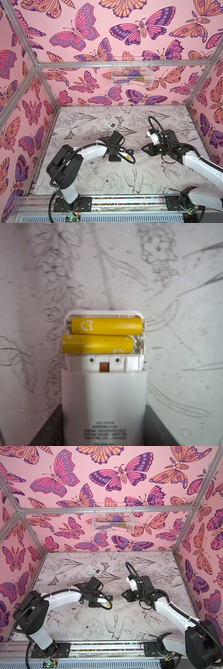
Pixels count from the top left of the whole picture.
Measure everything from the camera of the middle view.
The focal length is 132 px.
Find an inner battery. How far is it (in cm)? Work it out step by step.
Position in the image: (97, 347)
Edges: (63, 344), (133, 345)
Size in the image = √((133 - 63)² + (345 - 344)²) = 70 px
Actual size ≈ 4.2 cm
Distance = focal length · actual size / size in the image = 132 · 4.2 / 70 = 7.9 cm
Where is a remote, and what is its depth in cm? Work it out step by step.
Position in the image: (104, 401)
Edges: (61, 384), (146, 384)
Size in the image = 146 - 61 = 85 px
Actual size ≈ 5.2 cm
Distance = focal length · actual size / size in the image = 132 · 5.2 / 85 = 8.1 cm
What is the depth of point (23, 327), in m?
0.128
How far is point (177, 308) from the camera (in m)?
0.100
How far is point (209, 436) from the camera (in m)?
0.107
